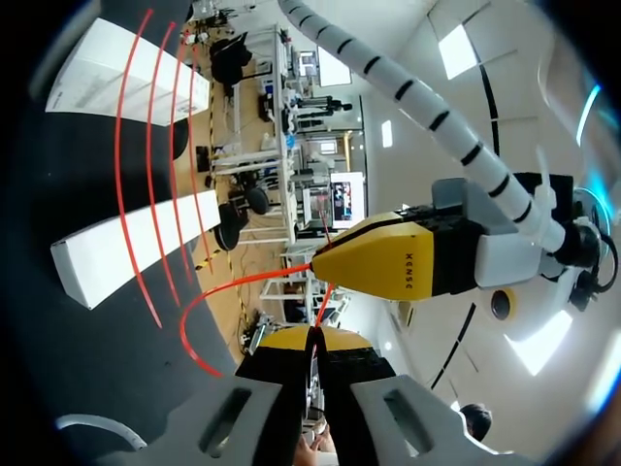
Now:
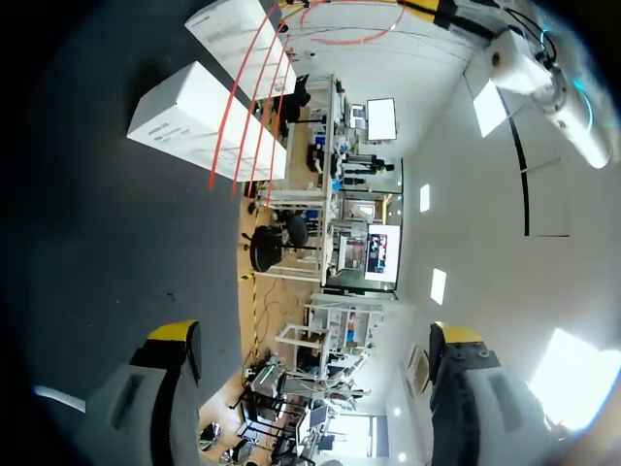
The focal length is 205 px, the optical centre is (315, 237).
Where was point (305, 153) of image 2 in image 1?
[256, 106]
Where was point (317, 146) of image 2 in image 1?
[268, 96]
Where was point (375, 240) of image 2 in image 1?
[338, 188]
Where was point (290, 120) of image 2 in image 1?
[234, 82]
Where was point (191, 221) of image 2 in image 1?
[153, 301]
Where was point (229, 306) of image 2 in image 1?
[211, 334]
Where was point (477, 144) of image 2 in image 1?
[443, 85]
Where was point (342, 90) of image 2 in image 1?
[287, 40]
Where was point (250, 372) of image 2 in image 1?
[245, 338]
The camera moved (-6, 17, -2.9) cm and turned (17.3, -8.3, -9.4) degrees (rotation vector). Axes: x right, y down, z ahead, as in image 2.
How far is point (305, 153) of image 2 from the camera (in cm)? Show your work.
Match in image 1: (256, 106)
Lens distortion: too large to triangulate
Depth by eye ≈ 364.3 cm
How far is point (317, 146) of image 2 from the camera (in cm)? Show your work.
Match in image 1: (268, 96)
Lens distortion: too large to triangulate
Depth by eye ≈ 390.6 cm
